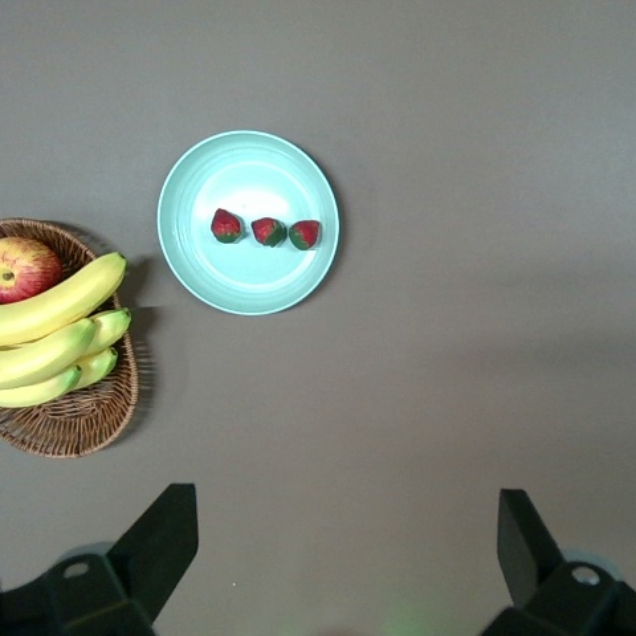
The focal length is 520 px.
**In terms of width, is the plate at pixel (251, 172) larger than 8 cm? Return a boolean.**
true

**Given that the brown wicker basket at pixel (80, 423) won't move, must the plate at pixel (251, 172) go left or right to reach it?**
left

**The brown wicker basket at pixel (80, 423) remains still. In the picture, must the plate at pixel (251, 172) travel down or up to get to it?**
down

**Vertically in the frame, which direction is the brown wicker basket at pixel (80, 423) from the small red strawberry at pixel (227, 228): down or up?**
down

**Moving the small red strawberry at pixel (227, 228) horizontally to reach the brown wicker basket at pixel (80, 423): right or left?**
left

